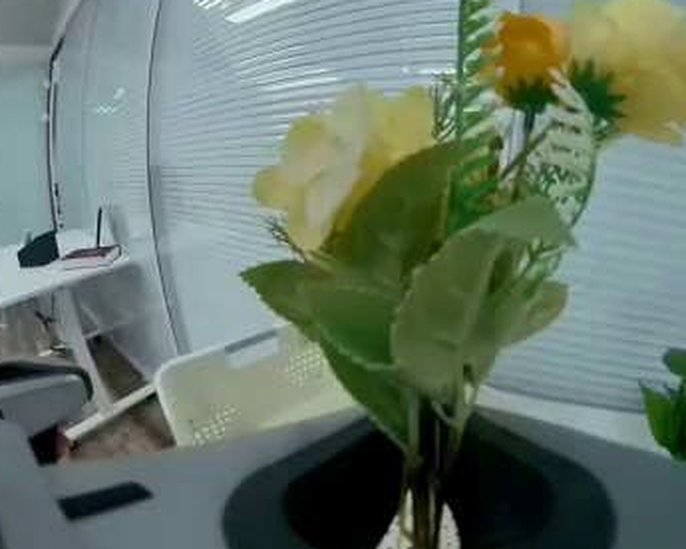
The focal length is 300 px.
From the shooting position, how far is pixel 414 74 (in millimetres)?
410

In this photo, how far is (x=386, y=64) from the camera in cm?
43.2

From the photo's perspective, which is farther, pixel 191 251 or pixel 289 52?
pixel 191 251

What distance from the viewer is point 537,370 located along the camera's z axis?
1.382 feet

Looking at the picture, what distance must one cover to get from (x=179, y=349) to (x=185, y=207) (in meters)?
0.64

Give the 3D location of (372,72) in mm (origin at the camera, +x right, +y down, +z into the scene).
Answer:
(32, -338, 450)

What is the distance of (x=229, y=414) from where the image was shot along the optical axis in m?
0.39

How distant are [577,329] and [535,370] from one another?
0.11 m

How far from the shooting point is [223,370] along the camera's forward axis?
37.8cm

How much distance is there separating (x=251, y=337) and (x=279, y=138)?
1.355ft

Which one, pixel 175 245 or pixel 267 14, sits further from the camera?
pixel 175 245

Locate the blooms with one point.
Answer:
(452, 174)

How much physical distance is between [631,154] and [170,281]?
1316 mm

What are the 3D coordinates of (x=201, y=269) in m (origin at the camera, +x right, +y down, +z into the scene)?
(-0.427, -0.012, 0.927)

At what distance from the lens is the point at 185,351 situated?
3.959 ft

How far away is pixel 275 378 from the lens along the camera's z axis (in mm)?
426

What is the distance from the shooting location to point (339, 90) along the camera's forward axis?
0.50m
